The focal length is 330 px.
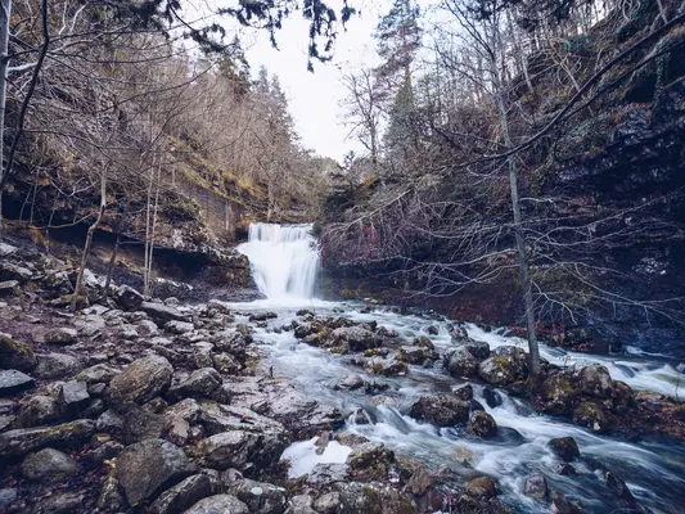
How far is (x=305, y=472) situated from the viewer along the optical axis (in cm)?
350

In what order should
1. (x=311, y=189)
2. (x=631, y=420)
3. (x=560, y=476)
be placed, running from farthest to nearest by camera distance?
1. (x=311, y=189)
2. (x=631, y=420)
3. (x=560, y=476)

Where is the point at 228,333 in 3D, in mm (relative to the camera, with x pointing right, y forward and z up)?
(-2528, 7449, -1698)

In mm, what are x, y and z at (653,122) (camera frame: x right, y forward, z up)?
(6839, 7061, 2950)

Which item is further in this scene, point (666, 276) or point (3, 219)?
point (3, 219)

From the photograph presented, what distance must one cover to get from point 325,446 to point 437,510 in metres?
1.48

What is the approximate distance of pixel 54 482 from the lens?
2806 mm

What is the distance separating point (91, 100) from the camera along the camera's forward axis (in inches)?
242

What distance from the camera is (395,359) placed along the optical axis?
704 cm

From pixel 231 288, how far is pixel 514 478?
14116 millimetres

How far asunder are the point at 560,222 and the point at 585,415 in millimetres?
5864

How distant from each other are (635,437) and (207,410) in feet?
18.5

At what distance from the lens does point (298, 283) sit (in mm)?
17462

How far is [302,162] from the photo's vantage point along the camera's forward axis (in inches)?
1078

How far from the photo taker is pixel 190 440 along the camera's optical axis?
3457 millimetres

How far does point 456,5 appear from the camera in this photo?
15.4 ft

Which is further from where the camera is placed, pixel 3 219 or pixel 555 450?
pixel 3 219

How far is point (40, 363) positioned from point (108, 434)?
6.36 ft

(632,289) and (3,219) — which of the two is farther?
(3,219)

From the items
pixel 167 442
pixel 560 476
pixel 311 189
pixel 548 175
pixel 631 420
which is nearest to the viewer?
pixel 167 442

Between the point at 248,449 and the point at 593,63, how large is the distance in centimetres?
1277

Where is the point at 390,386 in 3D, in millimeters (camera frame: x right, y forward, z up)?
(880, 6071, -2375)

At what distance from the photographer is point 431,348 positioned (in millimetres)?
7896
